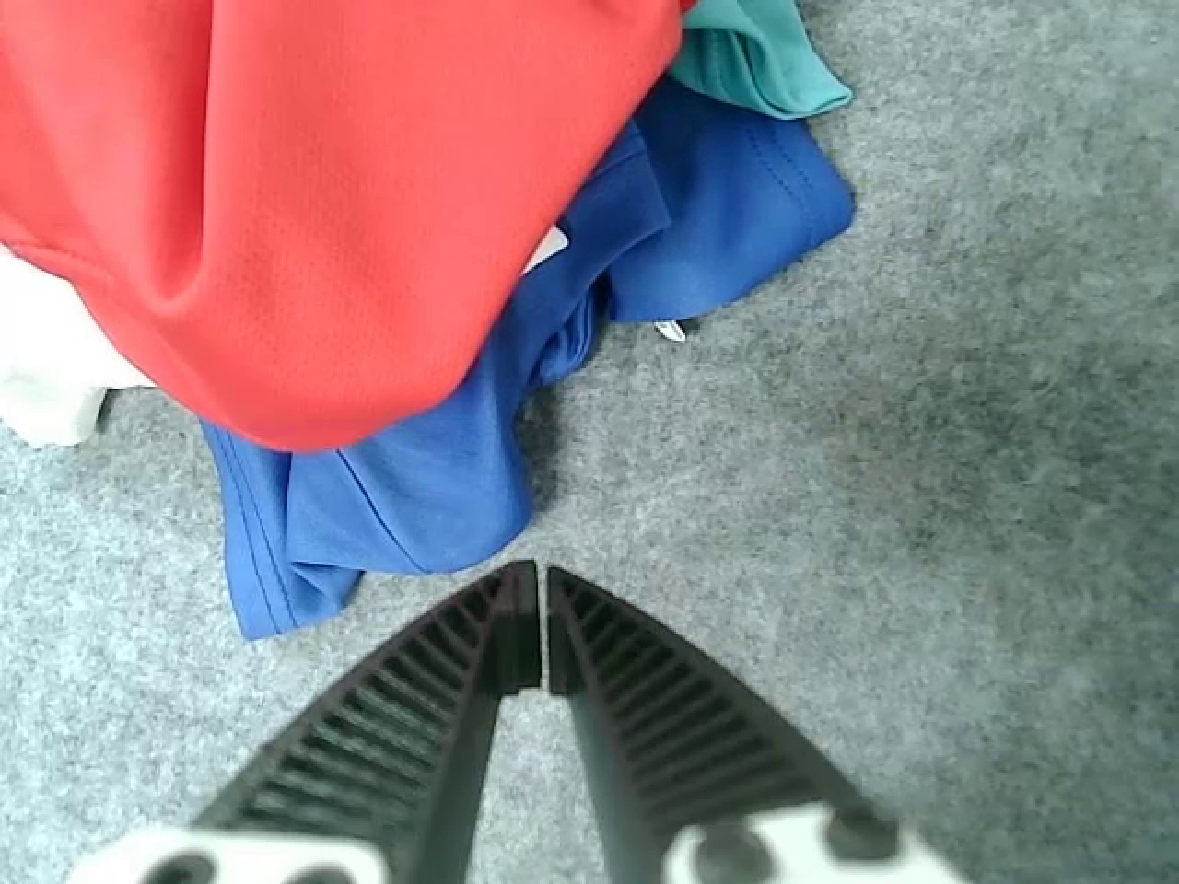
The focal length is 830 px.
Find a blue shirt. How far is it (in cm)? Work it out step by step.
Location: (459, 444)
Edge pixels: (228, 579), (814, 141)
Apparent size = √((814 − 228)² + (579 − 141)²) = 732 px
Real size ≈ 21.7 cm
Depth = focal length × real size ÷ apparent size = 830 × 21.7 ÷ 732 = 24.6 cm
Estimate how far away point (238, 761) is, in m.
0.266
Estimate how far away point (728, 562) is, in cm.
23.9
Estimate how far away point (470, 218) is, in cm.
13.7
